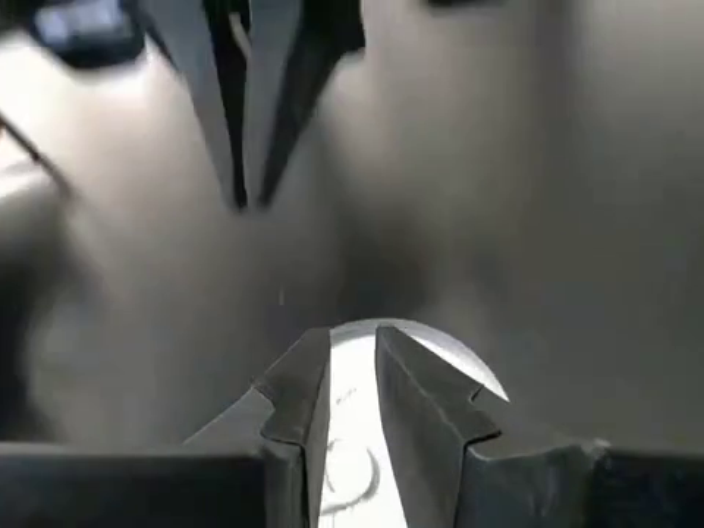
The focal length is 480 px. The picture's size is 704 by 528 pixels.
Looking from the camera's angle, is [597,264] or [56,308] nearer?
[597,264]

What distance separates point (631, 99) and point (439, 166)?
0.10 metres

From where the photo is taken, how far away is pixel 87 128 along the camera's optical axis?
1.211 ft

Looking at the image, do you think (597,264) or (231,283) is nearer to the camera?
(597,264)

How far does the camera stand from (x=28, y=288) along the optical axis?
279 millimetres

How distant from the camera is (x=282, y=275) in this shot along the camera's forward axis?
23.9cm

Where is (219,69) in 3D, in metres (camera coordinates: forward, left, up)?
(0.148, 0.042, 0.061)

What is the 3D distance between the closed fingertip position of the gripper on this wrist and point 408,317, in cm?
10.2

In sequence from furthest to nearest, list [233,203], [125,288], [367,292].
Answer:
[125,288] > [367,292] > [233,203]

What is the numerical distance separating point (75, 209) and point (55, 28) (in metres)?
0.17

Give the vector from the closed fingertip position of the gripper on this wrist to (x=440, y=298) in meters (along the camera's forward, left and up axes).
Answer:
(0.101, -0.037, 0.005)

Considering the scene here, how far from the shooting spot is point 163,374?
222mm

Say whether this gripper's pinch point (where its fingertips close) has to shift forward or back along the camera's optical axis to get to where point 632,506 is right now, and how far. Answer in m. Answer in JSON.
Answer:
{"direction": "back", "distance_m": 0.073}

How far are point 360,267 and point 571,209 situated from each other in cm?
9.9

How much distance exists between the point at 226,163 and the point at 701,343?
0.18 metres

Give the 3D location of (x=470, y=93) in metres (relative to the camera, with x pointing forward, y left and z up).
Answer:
(0.282, -0.068, 0.099)

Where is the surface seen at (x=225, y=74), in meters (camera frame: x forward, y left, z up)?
(0.149, 0.041, 0.061)

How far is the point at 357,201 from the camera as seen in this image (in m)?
0.26

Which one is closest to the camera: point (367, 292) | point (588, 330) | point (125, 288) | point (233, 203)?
point (233, 203)

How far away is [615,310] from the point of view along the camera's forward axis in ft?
0.63

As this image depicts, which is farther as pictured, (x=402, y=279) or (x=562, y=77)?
(x=562, y=77)

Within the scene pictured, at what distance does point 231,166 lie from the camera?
5.72 inches

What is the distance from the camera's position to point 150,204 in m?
0.29

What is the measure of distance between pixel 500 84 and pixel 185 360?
230mm

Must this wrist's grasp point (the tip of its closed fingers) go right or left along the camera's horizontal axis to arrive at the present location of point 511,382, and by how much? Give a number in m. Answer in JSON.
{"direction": "right", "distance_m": 0.059}

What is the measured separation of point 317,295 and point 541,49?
0.20 m

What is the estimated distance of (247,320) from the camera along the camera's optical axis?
9.00 inches
